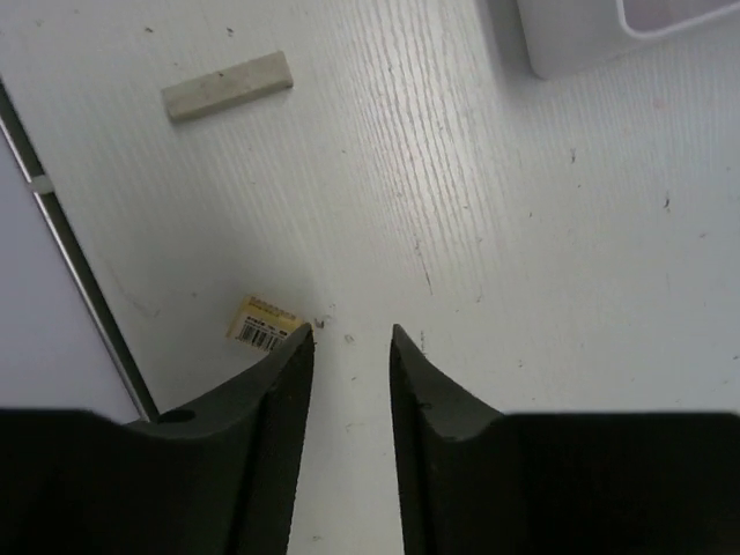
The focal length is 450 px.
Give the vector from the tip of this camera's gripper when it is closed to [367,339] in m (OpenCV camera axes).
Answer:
(0.005, 0.013, 0.091)

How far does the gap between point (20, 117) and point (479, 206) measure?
21.7 centimetres

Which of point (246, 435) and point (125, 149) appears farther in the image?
point (125, 149)

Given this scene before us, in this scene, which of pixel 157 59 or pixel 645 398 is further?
pixel 645 398

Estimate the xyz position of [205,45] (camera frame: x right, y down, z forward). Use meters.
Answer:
(-0.074, -0.108, 0.202)

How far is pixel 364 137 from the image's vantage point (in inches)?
8.61

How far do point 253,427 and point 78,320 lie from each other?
0.192 metres

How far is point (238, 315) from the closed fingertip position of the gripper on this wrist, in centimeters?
8.9

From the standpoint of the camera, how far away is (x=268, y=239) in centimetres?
22.4

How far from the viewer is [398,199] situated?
0.745 feet

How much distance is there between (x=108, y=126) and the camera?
0.204 meters

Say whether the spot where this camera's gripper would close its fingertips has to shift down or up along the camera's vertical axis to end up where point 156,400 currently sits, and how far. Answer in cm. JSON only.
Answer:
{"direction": "down", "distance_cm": 4.4}

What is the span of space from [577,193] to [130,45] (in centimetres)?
22.7

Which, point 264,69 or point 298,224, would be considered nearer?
point 264,69

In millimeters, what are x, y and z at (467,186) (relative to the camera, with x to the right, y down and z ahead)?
(49, -50, 230)

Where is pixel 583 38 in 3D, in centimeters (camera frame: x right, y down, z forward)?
(8.4, -9.7, 17.6)

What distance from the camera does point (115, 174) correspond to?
20.9 cm

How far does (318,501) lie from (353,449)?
1.50 inches

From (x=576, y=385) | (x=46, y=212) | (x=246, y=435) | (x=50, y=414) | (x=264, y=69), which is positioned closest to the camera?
(x=50, y=414)

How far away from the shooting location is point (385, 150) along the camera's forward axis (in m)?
0.221

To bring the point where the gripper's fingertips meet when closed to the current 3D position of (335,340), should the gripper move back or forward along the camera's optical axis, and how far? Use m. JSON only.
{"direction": "forward", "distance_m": 0.090}

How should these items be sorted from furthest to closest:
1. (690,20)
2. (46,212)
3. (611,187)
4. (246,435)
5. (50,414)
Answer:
(611,187), (46,212), (690,20), (246,435), (50,414)

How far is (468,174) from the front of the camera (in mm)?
229

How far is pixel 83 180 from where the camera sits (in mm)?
208

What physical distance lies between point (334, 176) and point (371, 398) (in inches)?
4.72

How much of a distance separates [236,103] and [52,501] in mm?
200

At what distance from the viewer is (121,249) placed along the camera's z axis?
0.710ft
